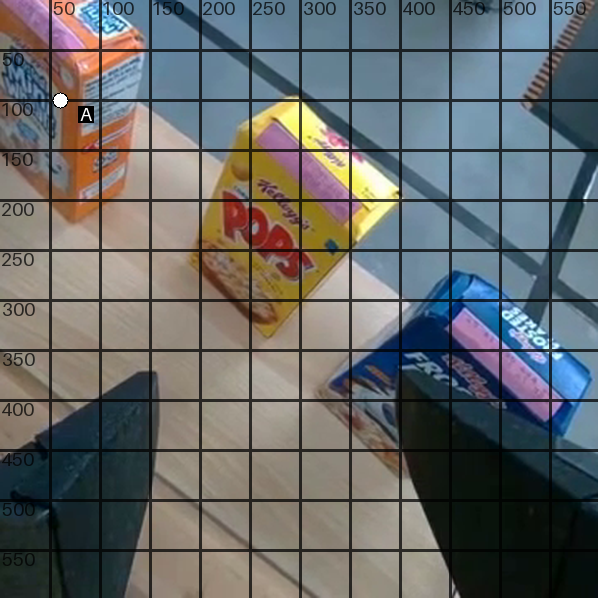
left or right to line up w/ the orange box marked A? left
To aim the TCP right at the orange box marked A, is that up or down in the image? up
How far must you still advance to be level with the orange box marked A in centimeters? 17.4 centimeters
